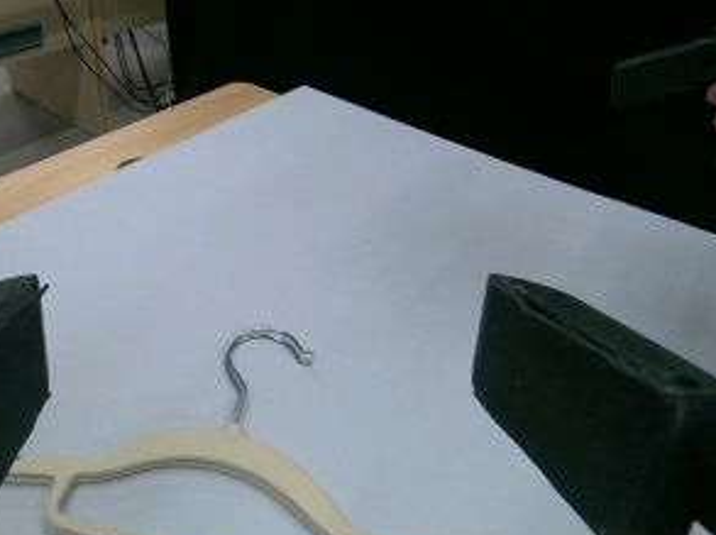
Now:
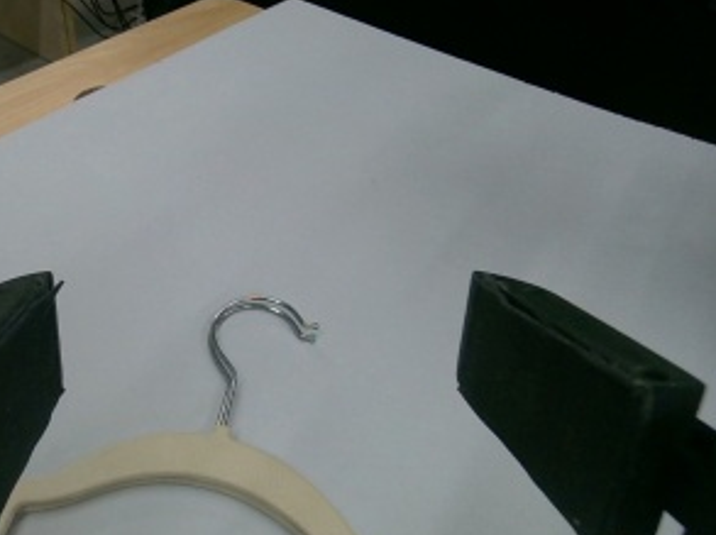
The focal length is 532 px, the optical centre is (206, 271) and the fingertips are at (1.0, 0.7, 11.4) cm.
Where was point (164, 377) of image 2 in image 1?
[188, 388]
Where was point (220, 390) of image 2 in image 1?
[233, 399]
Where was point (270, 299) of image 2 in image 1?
[274, 329]
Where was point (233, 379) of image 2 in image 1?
[243, 390]
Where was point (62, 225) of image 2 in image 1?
[103, 271]
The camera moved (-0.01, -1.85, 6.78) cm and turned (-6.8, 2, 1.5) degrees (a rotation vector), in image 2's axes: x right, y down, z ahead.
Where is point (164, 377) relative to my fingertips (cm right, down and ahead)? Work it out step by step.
Match in image 1: (188, 388)
Lens distortion: small
With the camera's turn undone = (188, 388) rotated by (6.8, -2, -1.5) degrees = (172, 324)
Shift in y = 324 - 377 = -53 px
Pixels from centre = 324 - 271 = 53 px
Depth = (focal length * move down - pixels from centre * move ahead) / shift = (532 * (-1.85) - 53 * 6.78) / (-53) = (-984.2 - 359.34) / (-53) = -1343.54 / (-53) = 25.3 cm
Right of the camera = (x - centre x) * depth / focal length = (164 - 206) * 25.3 / 532 = -2.0 cm
Down from the camera = (y - centre y) * depth / focal length = (377 - 271) * 25.3 / 532 = 5.0 cm
From the fingertips = (right, down, depth) - fingertips = (-2.0, 5.0, 25.3) - (1.0, 0.7, 11.4) = (-3.0, 4.3, 13.9) cm
Between the fingers? no
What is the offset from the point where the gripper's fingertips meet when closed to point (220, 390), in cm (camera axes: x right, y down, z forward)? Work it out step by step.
Match in image 1: (233, 399)
Lens distortion: small
With the camera's turn undone = (233, 399) rotated by (6.8, -2, -1.5) degrees = (216, 333)
Shift in y = 333 - 390 = -57 px
Pixels from centre = 333 - 271 = 62 px
Depth = (focal length * move down - pixels from centre * move ahead) / shift = (532 * (-1.85) - 62 * 6.78) / (-57) = (-984.2 - 420.36) / (-57) = -1404.56 / (-57) = 24.6 cm
Right of the camera = (x - centre x) * depth / focal length = (220 - 206) * 24.6 / 532 = 0.6 cm
Down from the camera = (y - centre y) * depth / focal length = (390 - 271) * 24.6 / 532 = 5.5 cm
From the fingertips = (right, down, depth) - fingertips = (0.6, 5.5, 24.6) - (1.0, 0.7, 11.4) = (-0.4, 4.8, 13.2) cm
Between the fingers? no
